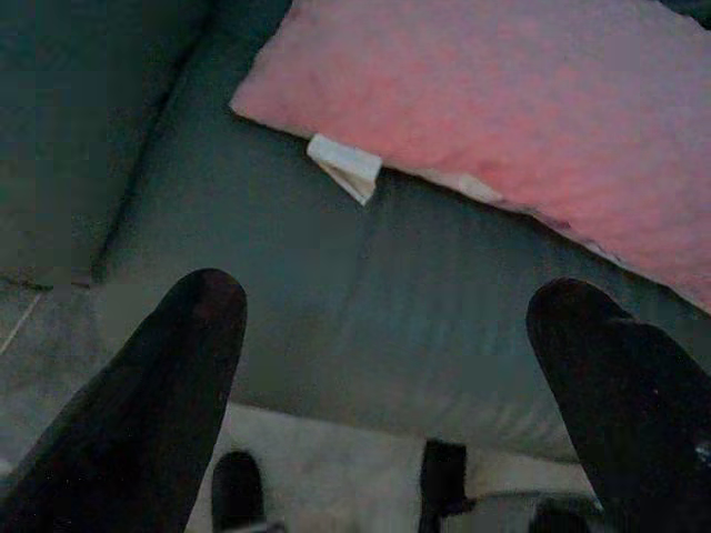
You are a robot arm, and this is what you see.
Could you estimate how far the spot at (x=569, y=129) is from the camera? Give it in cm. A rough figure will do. 28
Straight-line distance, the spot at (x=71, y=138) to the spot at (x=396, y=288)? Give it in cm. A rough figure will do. 19
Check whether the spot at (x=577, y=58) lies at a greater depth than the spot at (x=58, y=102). Yes.
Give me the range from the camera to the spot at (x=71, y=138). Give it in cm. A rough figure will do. 20
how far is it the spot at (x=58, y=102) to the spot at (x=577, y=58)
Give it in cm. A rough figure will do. 30
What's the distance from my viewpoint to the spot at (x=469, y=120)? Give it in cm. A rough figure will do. 27
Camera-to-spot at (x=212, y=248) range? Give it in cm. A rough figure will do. 27
